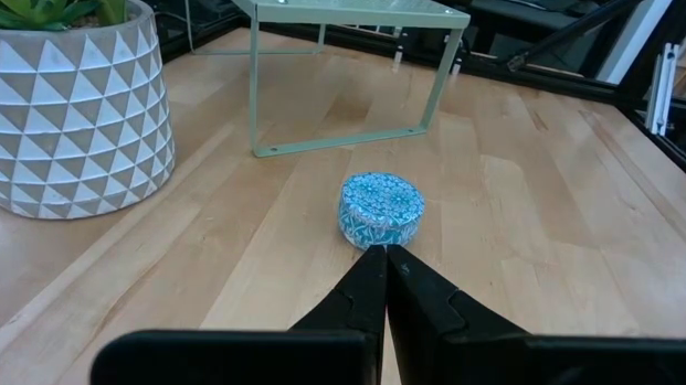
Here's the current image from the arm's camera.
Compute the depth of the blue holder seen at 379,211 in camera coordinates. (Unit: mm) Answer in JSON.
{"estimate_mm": 247}

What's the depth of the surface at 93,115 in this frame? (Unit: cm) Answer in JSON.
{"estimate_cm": 21.8}

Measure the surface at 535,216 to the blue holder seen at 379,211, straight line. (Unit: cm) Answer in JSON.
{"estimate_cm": 17.8}

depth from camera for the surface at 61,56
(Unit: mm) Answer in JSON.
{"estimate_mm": 194}

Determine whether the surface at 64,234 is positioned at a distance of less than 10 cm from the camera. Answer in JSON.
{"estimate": false}

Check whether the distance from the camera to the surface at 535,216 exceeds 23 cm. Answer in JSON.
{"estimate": true}

